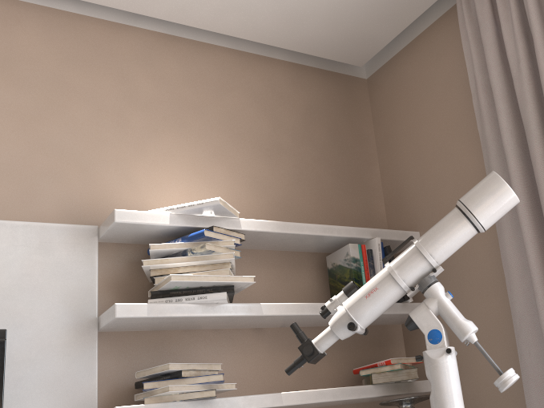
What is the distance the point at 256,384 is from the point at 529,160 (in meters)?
1.35

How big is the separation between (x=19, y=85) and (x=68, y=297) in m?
0.83

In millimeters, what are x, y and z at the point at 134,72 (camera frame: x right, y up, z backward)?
(-552, 540, -3032)

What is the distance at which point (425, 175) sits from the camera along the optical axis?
123 inches

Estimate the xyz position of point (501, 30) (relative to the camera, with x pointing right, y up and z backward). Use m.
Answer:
(0.87, 0.67, -2.59)

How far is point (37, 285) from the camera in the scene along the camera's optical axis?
2.54m

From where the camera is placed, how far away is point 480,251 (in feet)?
9.08

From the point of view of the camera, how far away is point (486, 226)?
1.92 meters

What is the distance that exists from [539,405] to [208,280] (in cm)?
121

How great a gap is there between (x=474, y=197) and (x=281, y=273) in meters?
1.26

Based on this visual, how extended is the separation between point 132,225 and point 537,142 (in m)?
1.44

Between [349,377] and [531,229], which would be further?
[349,377]

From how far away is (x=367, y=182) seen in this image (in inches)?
134

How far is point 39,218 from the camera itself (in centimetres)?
266

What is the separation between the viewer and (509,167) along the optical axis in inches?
96.4

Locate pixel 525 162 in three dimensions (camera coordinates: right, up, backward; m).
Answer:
(0.92, 0.15, -2.45)

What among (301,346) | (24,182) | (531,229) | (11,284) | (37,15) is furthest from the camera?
(37,15)

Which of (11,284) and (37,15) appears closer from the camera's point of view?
(11,284)

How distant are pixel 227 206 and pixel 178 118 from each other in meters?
0.58

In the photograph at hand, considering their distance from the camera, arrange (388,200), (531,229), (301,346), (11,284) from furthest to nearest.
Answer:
1. (388,200)
2. (11,284)
3. (531,229)
4. (301,346)

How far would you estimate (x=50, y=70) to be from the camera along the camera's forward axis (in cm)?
287

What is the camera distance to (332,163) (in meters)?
3.34

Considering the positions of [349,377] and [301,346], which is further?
[349,377]
